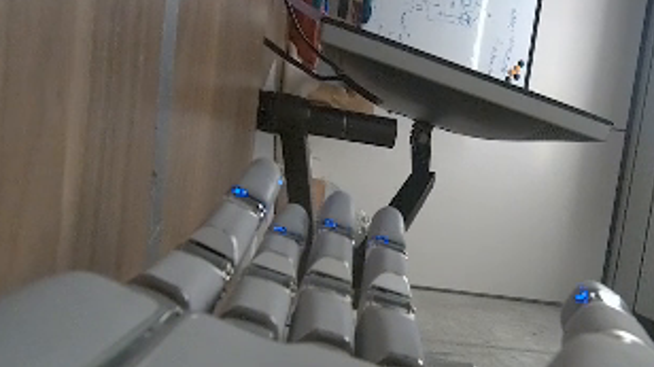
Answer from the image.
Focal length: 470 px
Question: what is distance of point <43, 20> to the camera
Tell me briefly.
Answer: Its depth is about 0.17 meters.

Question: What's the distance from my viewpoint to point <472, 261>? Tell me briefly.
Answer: 2.25 meters.

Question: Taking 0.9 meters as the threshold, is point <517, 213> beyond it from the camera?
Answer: Yes.

